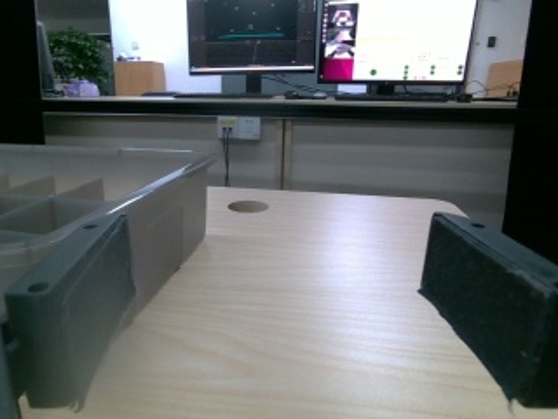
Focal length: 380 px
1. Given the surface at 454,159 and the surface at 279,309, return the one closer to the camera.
The surface at 279,309.
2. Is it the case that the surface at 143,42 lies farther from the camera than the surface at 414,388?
Yes.
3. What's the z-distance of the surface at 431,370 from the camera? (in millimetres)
196 mm.
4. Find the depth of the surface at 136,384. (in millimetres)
174 mm.
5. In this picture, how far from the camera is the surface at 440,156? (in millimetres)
1213 mm.
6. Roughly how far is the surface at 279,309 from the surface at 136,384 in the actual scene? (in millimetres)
99 mm.
